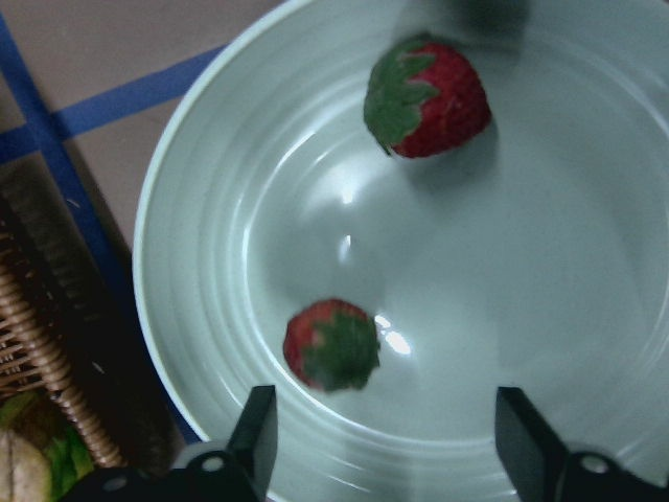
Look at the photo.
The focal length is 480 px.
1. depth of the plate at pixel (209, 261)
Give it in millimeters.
167 mm.
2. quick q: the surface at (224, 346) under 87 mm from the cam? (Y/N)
N.
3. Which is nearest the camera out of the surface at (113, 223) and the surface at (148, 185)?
The surface at (148, 185).
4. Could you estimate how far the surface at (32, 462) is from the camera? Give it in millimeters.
134 mm.
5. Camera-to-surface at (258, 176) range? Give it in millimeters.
160 mm.
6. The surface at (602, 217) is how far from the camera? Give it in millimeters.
155 mm.
